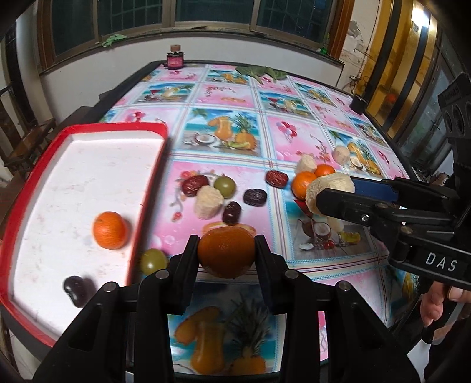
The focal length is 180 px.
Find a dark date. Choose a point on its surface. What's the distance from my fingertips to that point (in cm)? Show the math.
Where the fingertips would meet: at (226, 240), depth ≈ 13.1 cm
Dark date: at (254, 197), depth ≈ 19.8 cm
Forward = object depth - fingertip depth = 19.8 - 13.1 = 6.7 cm
Right of the fingertips ≈ 3.1 cm
Down from the fingertips ≈ -3.0 cm
Distance = √(forward² + right² + down²) = √(6.7² + 3.1² + (-3.0)²) = 8.0 cm
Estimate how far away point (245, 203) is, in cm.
20.4
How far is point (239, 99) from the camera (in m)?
0.367
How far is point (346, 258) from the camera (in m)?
0.172
